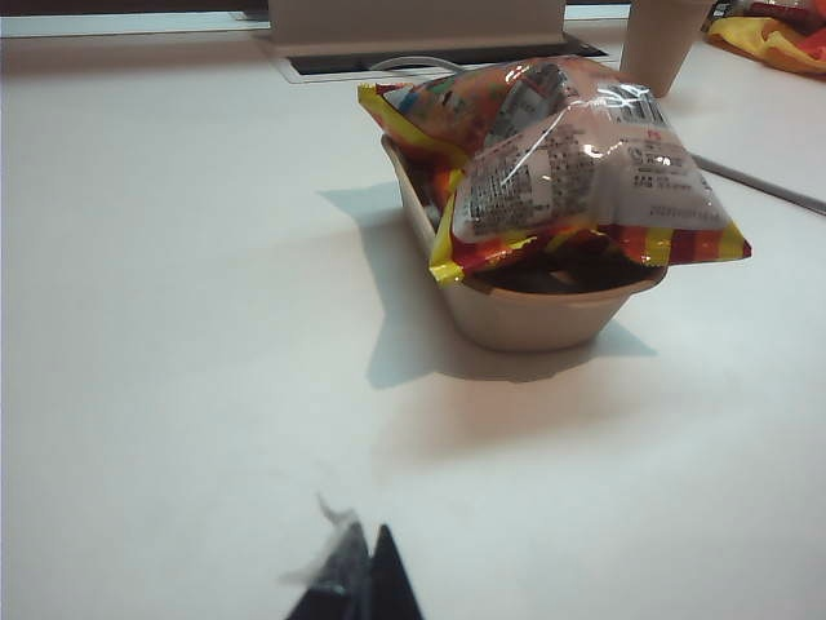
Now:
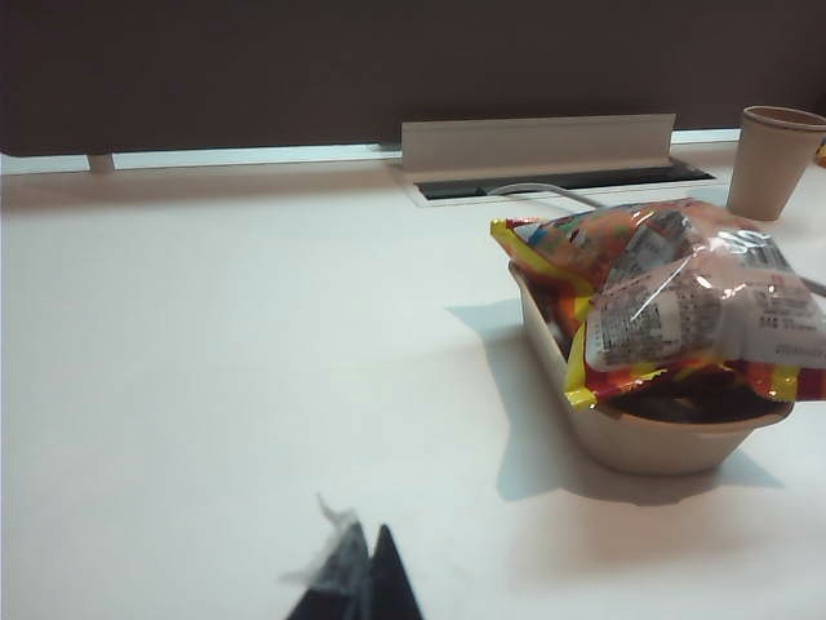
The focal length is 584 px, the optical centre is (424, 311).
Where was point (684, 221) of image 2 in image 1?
[559, 74]
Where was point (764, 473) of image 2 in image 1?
[639, 342]
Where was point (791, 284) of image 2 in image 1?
[668, 141]
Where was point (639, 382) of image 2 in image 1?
[507, 252]
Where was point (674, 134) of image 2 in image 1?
[568, 9]
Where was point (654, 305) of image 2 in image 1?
[525, 167]
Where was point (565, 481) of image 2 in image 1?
[440, 364]
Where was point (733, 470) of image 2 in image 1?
[609, 342]
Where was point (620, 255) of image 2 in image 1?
[495, 118]
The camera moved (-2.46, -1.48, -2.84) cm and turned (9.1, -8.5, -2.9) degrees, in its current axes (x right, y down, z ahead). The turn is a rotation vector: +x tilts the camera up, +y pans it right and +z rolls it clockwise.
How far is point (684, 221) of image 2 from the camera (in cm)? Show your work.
Match in image 1: (559, 74)
Lens distortion: small
Corrected for the turn = (559, 74) rotated by (-9.1, 8.5, 2.9) degrees = (655, 177)
Parallax in y = 177 − 221 = -44 px
Pixels from centre = 177 − 311 = -134 px
Depth = (focal length × move down − pixels from centre × move ahead) / parallax = (584 × (-1.48) − (-134) × (-2.84)) / (-44) = (-864.32 − 380.56) / (-44) = -1244.88 / (-44) = 28.3 cm
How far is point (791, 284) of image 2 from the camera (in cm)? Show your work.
Match in image 1: (668, 141)
Lens distortion: small
Corrected for the turn = (668, 141) rotated by (-9.1, 8.5, 2.9) degrees = (774, 244)
Parallax in y = 244 − 284 = -40 px
Pixels from centre = 244 − 311 = -67 px
Depth = (focal length × move down − pixels from centre × move ahead) / parallax = (584 × (-1.48) − (-67) × (-2.84)) / (-40) = (-864.32 − 190.28) / (-40) = -1054.6 / (-40) = 26.4 cm
